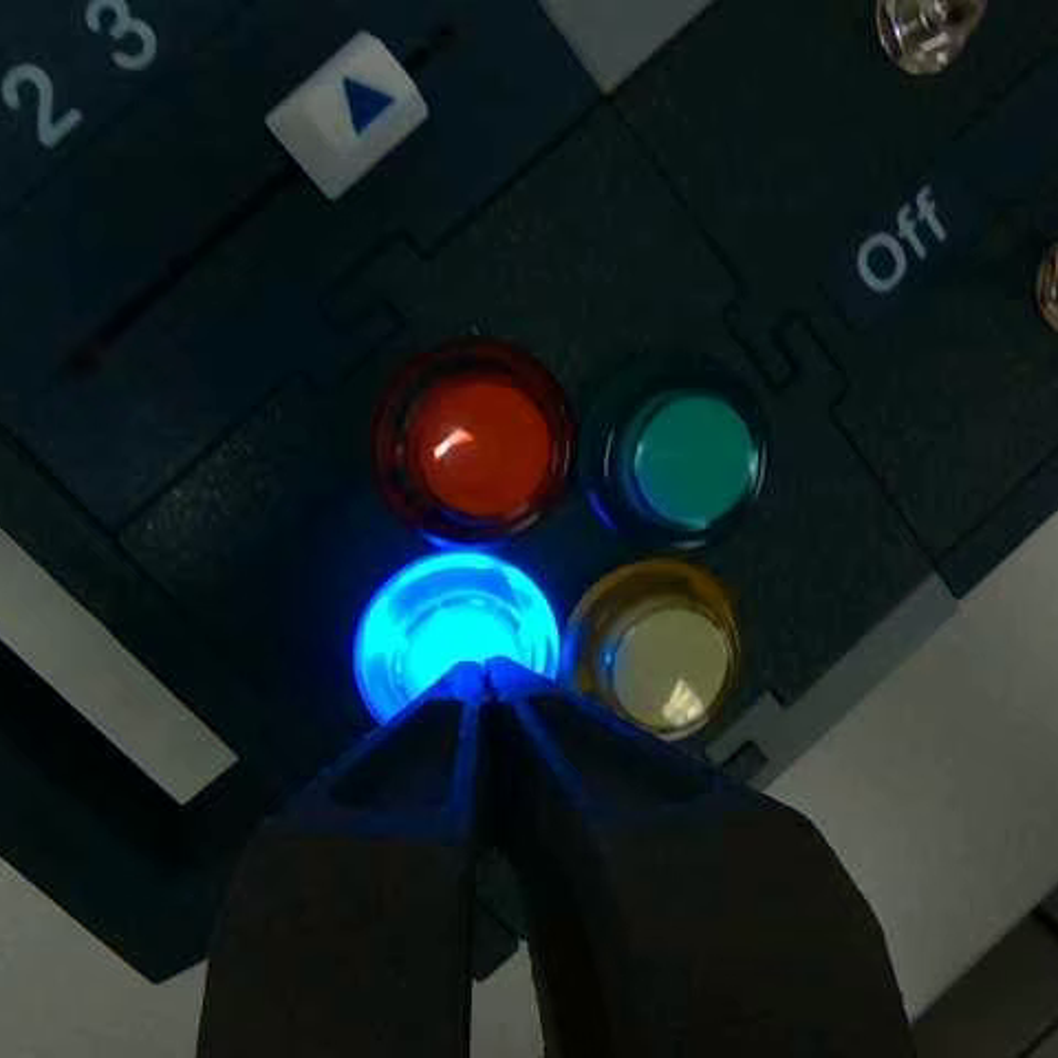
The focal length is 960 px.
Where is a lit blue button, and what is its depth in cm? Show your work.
Position in the image: (452, 624)
Edge pixels: (353, 652), (547, 600)
Apparent span = sqrt((547 - 353)^2 + (652 - 600)^2) = 201 px
True span: about 3.1 cm
Distance = focal length * true span / apparent span = 960 * 3.1 / 201 = 14.8 cm
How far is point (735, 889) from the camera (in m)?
0.07
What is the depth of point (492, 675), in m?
0.13
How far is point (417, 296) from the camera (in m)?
0.14
